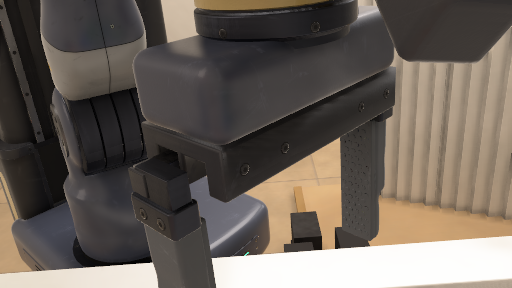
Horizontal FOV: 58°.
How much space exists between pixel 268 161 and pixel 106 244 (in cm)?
45.6

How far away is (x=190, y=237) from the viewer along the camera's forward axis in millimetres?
164

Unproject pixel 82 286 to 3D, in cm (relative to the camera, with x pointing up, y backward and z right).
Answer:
(-11.1, -36.2, -13.5)

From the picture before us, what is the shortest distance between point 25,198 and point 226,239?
326 mm

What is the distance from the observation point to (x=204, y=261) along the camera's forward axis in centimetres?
17.2

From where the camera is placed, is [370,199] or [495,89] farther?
[495,89]

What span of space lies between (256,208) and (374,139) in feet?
1.467

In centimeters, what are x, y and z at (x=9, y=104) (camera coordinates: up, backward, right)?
(5.6, -65.8, -34.8)

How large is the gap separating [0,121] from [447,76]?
1.660 meters

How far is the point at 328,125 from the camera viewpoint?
18.8 centimetres

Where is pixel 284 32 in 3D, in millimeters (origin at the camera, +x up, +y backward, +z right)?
(37, -156, 10)

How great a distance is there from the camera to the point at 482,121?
1.863m

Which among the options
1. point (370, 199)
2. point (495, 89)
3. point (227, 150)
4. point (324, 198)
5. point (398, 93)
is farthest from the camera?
point (324, 198)

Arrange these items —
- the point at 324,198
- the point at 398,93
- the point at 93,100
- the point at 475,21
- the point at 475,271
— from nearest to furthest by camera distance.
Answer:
the point at 475,21
the point at 475,271
the point at 93,100
the point at 398,93
the point at 324,198

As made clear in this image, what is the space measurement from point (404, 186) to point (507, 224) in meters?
0.440

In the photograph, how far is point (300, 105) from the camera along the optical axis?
0.563ft

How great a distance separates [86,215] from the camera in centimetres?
55.5

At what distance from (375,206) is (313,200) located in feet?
6.580

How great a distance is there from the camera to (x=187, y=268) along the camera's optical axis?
167 mm

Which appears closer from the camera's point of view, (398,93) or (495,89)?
(495,89)

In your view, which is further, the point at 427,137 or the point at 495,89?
the point at 427,137

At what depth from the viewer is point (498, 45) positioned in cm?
172.7

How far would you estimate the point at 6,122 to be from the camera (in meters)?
0.669
